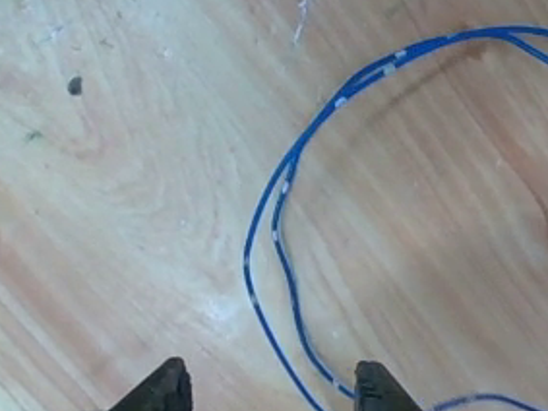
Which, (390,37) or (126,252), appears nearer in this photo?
(390,37)

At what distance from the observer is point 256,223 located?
225 millimetres

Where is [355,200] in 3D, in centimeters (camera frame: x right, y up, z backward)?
(2.2, 0.1, -22.1)

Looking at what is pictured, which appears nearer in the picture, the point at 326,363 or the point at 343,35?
the point at 343,35

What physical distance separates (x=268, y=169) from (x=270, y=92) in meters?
0.020

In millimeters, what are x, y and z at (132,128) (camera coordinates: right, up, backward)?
(-37, 20, -224)

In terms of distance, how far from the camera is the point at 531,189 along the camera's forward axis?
0.214m

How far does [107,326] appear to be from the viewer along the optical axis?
0.780 ft

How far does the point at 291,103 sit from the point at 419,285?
5.9 centimetres

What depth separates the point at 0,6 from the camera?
22.1 centimetres

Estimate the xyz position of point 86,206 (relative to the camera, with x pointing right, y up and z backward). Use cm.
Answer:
(-5.1, -0.1, -23.0)

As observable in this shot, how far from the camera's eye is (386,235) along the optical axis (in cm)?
22.1

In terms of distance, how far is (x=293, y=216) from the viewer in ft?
0.734

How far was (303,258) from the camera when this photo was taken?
0.226 metres

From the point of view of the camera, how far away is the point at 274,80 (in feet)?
0.709

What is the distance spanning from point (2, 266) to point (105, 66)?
0.065 m

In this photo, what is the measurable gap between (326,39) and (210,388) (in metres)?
0.103

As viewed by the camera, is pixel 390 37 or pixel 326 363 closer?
pixel 390 37

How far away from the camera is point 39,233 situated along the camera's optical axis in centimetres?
23.4

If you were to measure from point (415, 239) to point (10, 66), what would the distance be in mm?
116
